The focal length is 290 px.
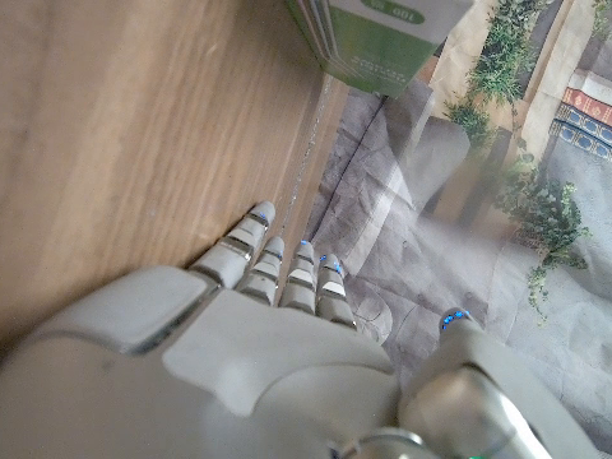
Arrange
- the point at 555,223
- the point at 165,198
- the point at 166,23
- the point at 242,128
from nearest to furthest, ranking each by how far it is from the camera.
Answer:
the point at 166,23 → the point at 165,198 → the point at 242,128 → the point at 555,223

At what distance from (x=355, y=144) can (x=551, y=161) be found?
0.38 meters

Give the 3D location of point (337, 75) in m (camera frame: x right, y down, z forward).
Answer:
(0.029, -0.129, 0.262)

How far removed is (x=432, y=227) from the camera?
1.869 ft

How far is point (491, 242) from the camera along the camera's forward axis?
1.830 ft

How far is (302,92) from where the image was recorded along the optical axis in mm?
222

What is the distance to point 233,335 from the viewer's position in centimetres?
6.8

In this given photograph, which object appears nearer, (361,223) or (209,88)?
(209,88)

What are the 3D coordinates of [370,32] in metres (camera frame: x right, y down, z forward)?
(0.030, -0.084, 0.133)

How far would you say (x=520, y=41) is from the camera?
22.02 inches

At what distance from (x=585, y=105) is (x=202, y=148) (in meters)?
0.75

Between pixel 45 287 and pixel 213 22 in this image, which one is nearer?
pixel 45 287

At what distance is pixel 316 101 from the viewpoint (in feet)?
0.93

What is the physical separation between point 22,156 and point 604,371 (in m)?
0.83

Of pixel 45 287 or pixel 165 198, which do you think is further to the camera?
pixel 165 198

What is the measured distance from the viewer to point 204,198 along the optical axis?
0.12m

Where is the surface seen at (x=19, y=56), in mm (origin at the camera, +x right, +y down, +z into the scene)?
(-44, -25, 48)

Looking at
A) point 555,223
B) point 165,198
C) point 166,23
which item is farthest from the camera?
point 555,223

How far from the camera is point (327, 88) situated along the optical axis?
31.5 cm

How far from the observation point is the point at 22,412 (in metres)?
0.04

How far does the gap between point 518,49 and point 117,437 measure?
0.78 metres

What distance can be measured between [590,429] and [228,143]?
77.2 cm

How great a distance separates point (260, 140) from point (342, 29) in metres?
0.07
